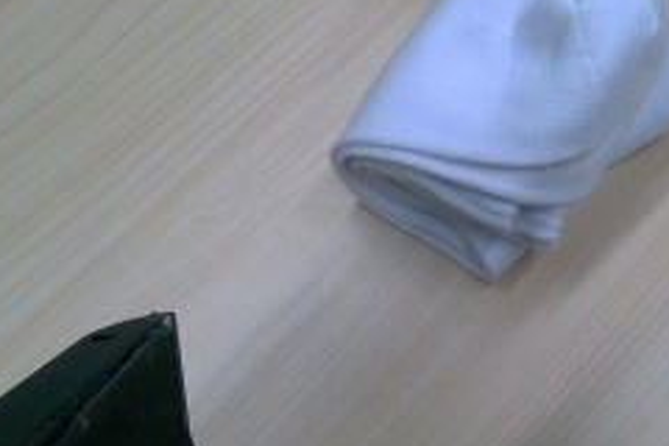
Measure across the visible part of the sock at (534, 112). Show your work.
True size: about 6.5 cm
Opposite edges: (434, 5), (598, 180)
Size in pixels = sqrt((598 - 434)^2 + (180 - 5)^2) = 240 px
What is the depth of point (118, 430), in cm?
7.2
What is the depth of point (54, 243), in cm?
19.5
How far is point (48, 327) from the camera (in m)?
0.186
